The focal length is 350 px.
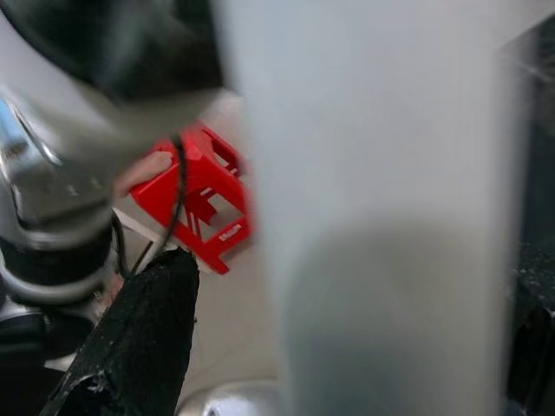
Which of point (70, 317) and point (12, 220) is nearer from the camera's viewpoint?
point (12, 220)

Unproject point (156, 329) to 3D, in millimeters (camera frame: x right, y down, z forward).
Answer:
(-25, 26, 73)

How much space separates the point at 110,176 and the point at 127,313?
0.093m

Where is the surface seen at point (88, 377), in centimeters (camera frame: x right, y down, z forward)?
(-3.3, 3.0, 6.0)

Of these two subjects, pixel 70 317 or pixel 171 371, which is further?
pixel 70 317

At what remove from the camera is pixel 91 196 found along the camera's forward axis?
0.165 meters

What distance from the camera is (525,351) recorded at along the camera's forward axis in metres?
0.067

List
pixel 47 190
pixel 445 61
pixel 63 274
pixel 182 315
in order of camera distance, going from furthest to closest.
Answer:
pixel 63 274 → pixel 47 190 → pixel 182 315 → pixel 445 61

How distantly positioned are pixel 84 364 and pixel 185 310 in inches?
1.08

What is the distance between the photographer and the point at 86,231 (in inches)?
7.51

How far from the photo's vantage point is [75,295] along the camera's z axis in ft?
0.723

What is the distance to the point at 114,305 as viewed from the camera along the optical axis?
0.248ft

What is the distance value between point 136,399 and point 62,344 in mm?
210

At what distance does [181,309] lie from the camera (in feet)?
0.281

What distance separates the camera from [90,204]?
0.565ft

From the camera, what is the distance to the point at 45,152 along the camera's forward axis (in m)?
0.130

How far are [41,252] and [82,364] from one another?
0.158 meters

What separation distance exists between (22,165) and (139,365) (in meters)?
0.106

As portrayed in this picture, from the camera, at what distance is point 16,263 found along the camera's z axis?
0.195 m

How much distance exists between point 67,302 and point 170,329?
0.184m

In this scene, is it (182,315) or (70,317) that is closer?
(182,315)

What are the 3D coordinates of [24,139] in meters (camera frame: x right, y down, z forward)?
(-0.092, -0.023, 0.127)

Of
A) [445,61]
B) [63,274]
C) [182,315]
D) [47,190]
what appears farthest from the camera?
[63,274]
